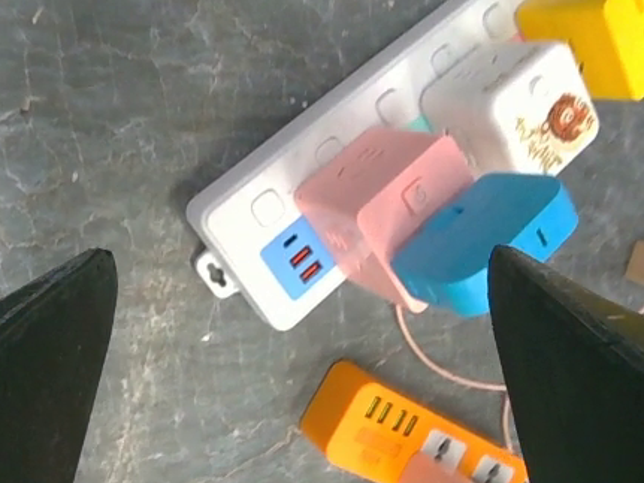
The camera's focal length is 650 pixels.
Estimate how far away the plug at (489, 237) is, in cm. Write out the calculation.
Real span ≈ 6.9 cm
Edges: (419, 300), (556, 179)
Apparent span = sqrt((556 - 419)^2 + (300 - 179)^2) = 183 px
Depth = focal length * real span / apparent span = 650 * 6.9 / 183 = 24.5 cm
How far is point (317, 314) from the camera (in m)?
0.364
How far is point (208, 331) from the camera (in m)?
0.335
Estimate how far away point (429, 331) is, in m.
0.404
